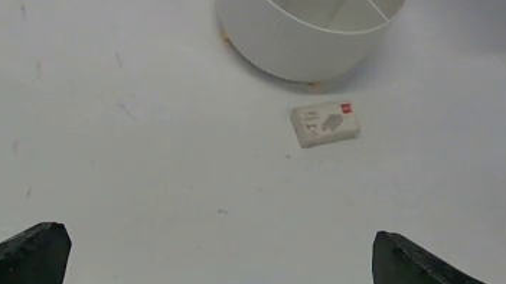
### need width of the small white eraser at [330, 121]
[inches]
1.3 inches

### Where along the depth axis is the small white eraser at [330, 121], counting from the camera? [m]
0.481 metres

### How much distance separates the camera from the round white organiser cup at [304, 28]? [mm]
412 millimetres

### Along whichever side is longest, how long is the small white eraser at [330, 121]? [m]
0.055 metres

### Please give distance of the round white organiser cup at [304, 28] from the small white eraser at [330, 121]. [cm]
9.7 centimetres

